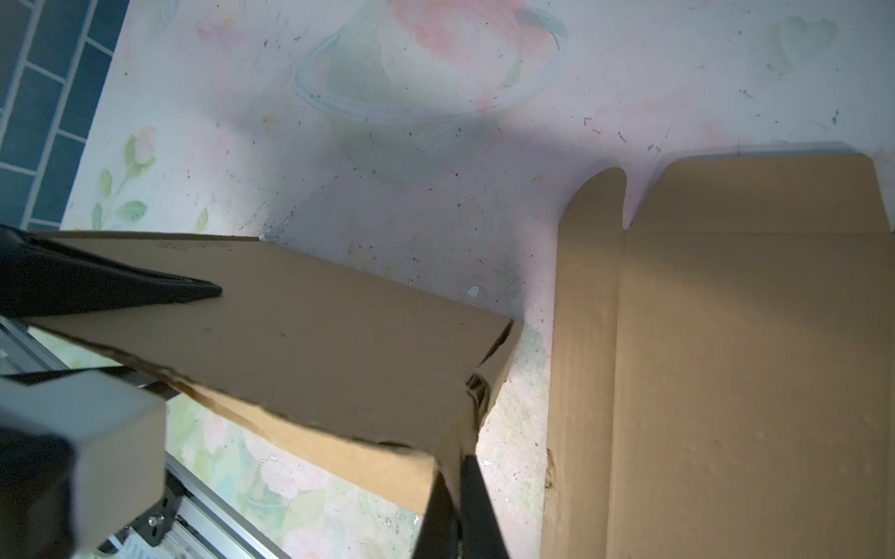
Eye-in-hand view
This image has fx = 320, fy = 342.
- Let me know the depth of the box at pixel (719, 439).
- 22.6 centimetres
- how far left-right is the box at pixel (719, 439) relative to the hand
- 19.1 centimetres right
